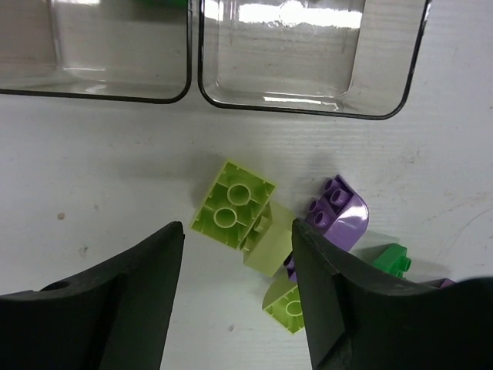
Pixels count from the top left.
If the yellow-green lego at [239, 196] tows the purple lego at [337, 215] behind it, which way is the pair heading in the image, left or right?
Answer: left
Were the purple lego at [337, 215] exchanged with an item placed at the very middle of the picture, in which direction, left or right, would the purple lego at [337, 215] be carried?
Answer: left
